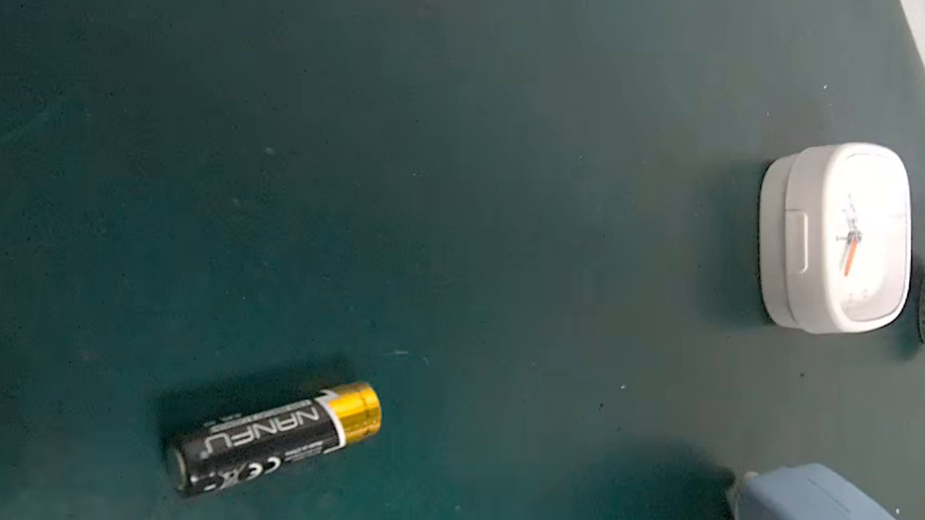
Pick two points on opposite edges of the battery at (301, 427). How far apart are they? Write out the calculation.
Actual size ~ 4.8 cm
Edges: (172, 471), (379, 402)
Apparent size = sqrt((379 - 172)**2 + (471 - 402)**2) = 218 px
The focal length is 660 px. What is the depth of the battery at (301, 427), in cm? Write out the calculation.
Distance = focal length * actual size / apparent size = 660 * 4.8 / 218 = 14.5 cm
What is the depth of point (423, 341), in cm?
18.8
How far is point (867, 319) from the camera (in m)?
0.345
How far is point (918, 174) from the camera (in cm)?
55.1
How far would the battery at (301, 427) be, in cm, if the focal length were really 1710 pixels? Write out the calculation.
Distance = focal length * actual size / apparent size = 1710 * 4.8 / 218 = 37.7 cm
